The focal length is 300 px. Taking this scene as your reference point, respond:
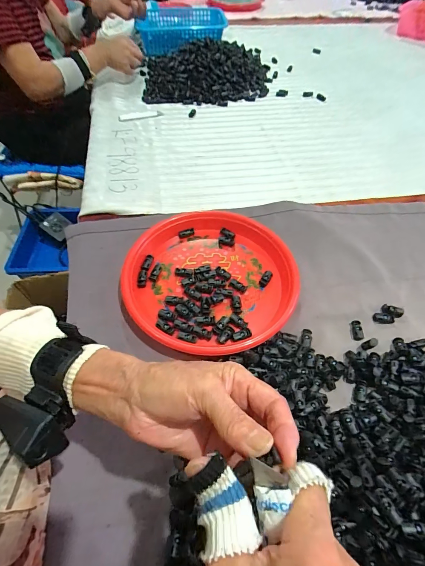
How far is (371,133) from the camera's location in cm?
75.0

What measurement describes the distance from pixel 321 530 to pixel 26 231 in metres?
1.010

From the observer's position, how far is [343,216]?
55.4 centimetres

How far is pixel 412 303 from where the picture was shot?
0.454 meters

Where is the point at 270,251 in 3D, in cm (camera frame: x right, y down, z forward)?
(9.4, -5.1, 48.4)

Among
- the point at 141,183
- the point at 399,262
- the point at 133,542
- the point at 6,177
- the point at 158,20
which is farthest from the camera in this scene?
the point at 158,20

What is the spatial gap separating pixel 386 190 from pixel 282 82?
516mm

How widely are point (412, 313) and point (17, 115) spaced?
1133 mm

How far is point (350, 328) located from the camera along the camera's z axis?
426 mm

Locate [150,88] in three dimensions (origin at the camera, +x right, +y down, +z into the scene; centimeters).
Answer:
(-17.7, -55.4, 84.8)

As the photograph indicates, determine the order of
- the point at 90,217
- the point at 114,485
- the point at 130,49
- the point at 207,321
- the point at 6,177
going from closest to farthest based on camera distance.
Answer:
the point at 114,485, the point at 207,321, the point at 90,217, the point at 130,49, the point at 6,177

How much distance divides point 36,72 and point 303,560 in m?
0.997

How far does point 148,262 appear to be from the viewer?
1.554ft

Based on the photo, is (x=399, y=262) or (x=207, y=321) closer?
(x=207, y=321)

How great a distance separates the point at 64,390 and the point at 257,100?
0.873 metres

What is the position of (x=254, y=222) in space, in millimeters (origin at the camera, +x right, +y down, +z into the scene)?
(71, -103, 508)

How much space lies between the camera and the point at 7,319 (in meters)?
0.281

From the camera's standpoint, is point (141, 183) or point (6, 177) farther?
point (6, 177)

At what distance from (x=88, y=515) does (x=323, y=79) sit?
1142 mm

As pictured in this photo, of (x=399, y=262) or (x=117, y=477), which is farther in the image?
(x=399, y=262)

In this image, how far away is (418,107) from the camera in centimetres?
82.0

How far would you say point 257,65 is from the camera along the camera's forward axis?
3.081 feet

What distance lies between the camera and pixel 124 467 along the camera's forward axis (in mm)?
326
